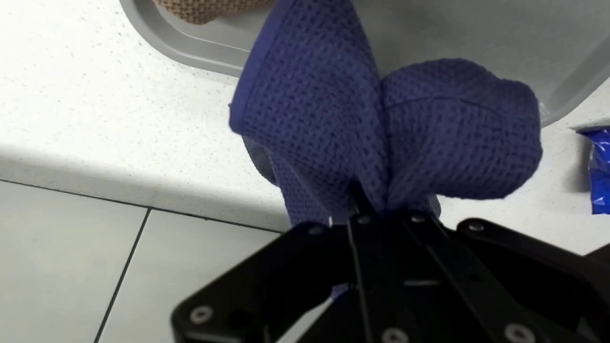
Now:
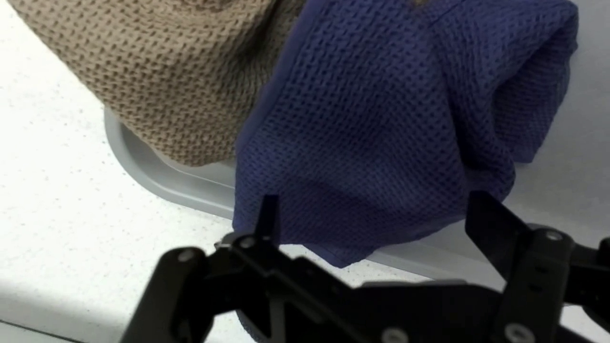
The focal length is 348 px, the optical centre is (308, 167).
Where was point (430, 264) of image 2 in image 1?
hidden
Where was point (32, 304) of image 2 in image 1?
[82, 173]
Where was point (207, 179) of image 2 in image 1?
[215, 42]
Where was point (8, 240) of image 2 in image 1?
[49, 117]
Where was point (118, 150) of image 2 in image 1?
[133, 18]
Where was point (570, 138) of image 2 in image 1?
out of view
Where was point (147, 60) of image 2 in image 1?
out of view
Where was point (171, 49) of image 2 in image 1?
out of view
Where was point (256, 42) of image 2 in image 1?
out of view
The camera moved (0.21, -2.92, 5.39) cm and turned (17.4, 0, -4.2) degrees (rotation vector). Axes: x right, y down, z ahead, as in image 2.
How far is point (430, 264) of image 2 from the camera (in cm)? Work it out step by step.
In image 1: hidden, so can't triangulate
Depth ≈ 28.9 cm
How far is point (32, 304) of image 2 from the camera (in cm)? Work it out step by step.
In image 1: (82, 173)
Lens distortion: small
Without the rotation = (82, 173) rotated by (-17.4, 0, 4.2) degrees = (68, 265)
Shift in y = 265 - 304 = -39 px
Pixels from centre = 265 - 167 = 98 px
Depth = (focal length × move down - pixels from centre × move ahead) / shift = (348 × (-2.92) - 98 × 5.39) / (-39) = (-1016.16 - 528.22) / (-39) = -1544.38 / (-39) = 39.6 cm
